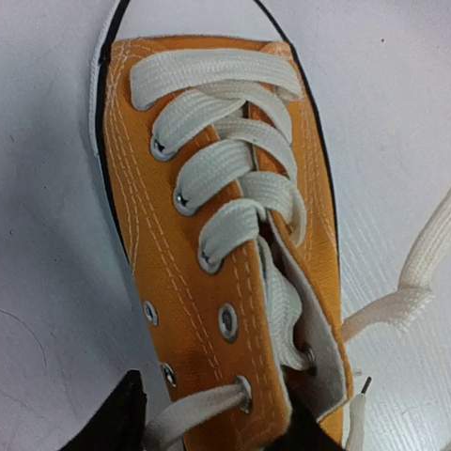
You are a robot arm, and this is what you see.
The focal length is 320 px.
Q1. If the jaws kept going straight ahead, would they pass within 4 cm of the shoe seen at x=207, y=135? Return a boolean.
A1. False

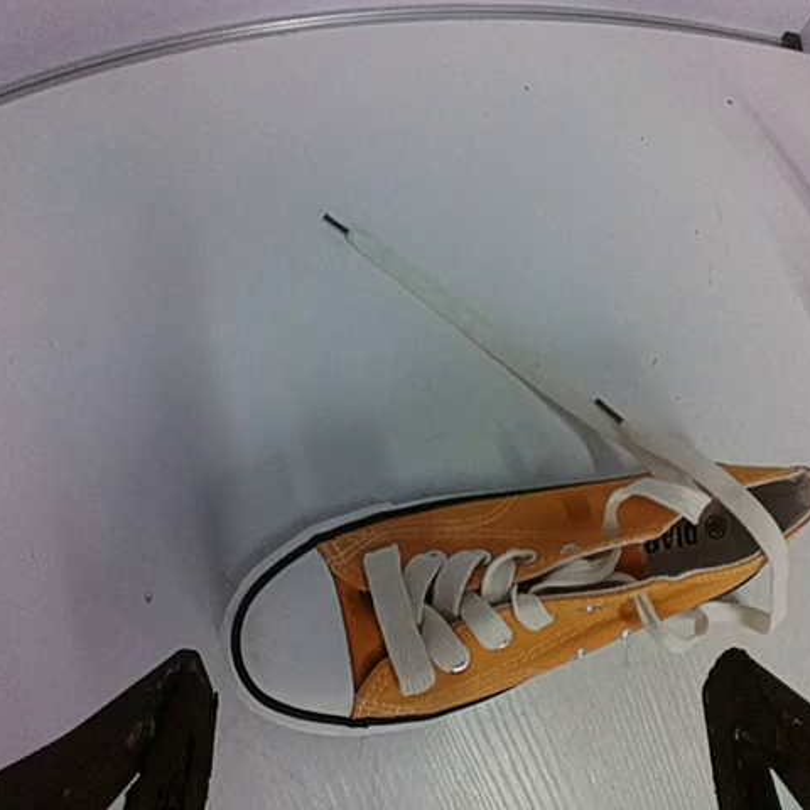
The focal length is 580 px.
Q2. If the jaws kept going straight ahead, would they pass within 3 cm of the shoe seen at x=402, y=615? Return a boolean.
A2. False

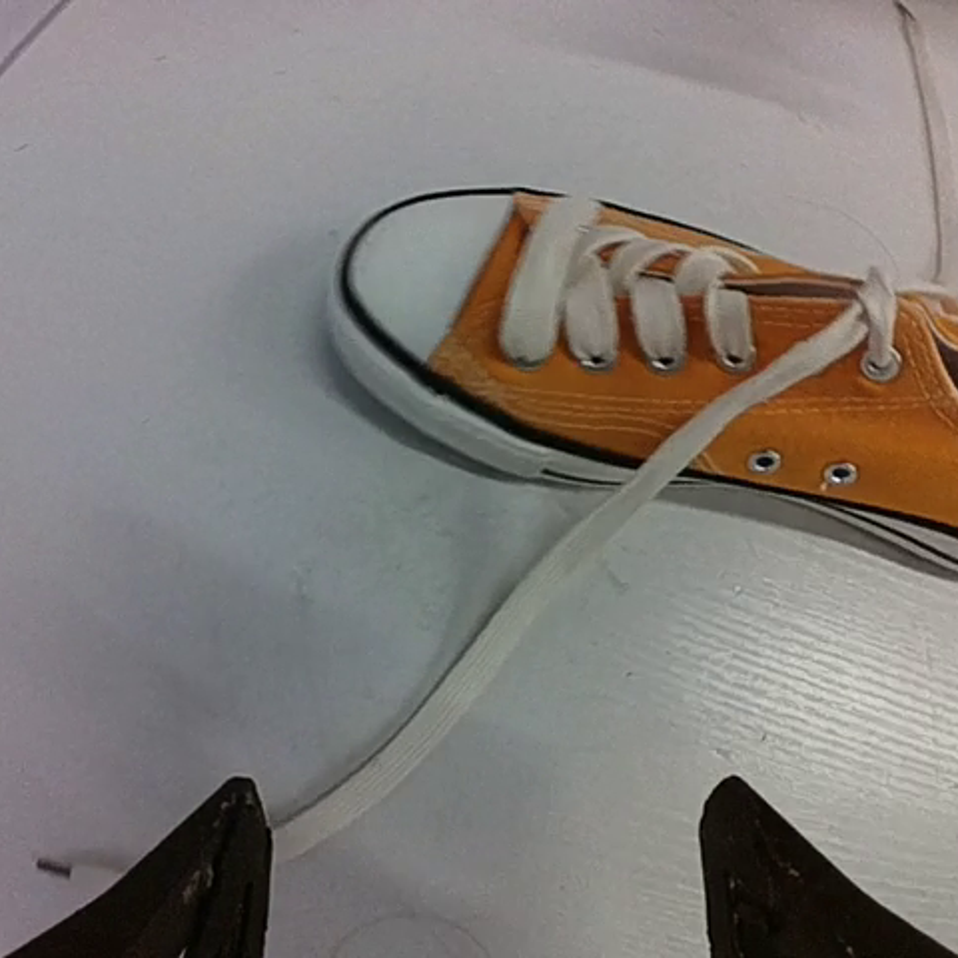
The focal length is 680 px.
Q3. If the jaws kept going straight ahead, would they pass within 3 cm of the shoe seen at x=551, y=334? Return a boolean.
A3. False

